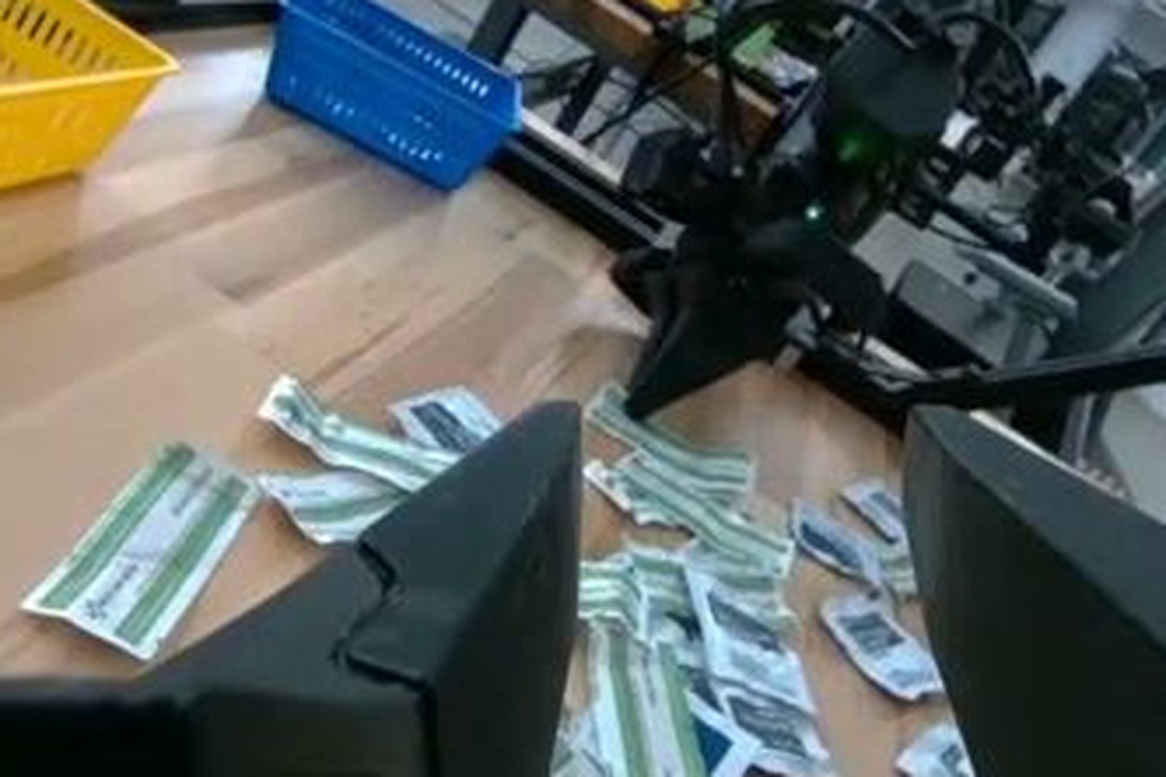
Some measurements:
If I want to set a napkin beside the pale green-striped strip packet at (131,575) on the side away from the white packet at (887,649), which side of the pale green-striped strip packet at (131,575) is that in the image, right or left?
Left
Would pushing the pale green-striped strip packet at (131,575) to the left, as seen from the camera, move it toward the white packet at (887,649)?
No
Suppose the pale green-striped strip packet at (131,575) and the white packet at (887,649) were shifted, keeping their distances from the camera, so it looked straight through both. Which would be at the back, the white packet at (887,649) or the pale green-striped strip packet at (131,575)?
The white packet
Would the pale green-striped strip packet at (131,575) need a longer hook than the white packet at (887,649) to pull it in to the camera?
No
